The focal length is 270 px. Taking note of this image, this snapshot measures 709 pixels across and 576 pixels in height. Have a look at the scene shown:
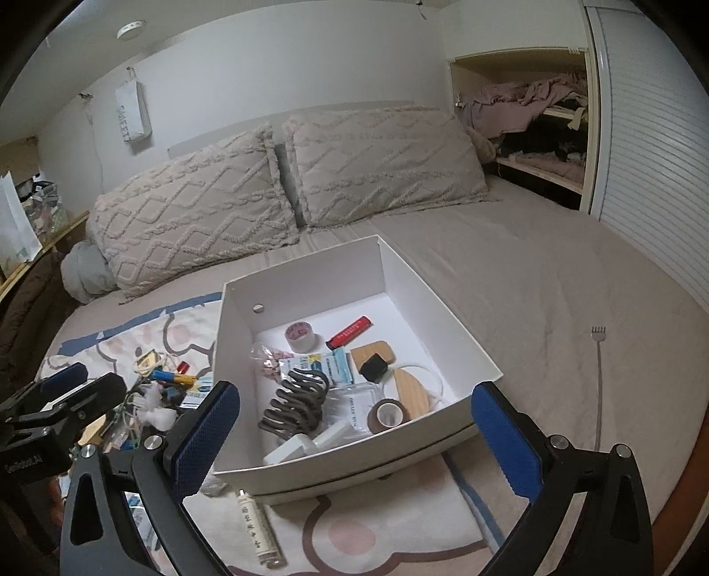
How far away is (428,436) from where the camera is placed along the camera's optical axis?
0.215 meters

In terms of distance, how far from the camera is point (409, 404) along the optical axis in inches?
11.43

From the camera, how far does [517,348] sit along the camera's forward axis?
0.362 meters

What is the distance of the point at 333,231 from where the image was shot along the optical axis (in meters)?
0.776

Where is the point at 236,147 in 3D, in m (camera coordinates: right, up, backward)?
(-0.351, 0.459, -0.643)

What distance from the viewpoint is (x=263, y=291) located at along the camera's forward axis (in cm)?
42.2

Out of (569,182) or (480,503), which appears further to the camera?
(569,182)

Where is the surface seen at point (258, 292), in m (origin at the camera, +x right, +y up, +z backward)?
(-0.159, 0.021, -0.419)

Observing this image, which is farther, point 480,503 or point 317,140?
point 317,140

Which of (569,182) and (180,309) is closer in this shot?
(180,309)

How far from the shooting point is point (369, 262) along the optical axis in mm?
448

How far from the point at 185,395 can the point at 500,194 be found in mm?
1091

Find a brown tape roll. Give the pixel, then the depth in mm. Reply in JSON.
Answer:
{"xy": [387, 414], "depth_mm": 279}

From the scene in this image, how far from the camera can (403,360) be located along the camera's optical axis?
1.215ft

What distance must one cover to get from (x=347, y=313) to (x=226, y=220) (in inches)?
19.64

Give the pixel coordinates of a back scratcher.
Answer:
(597, 354)

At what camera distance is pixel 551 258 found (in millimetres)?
523

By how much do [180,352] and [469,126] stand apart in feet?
4.578

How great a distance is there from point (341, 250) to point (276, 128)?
576 millimetres
